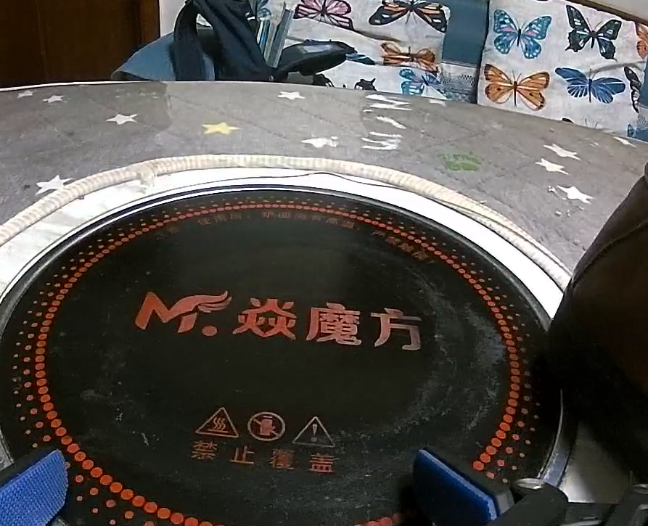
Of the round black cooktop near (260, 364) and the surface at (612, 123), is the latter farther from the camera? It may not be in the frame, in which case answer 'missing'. yes
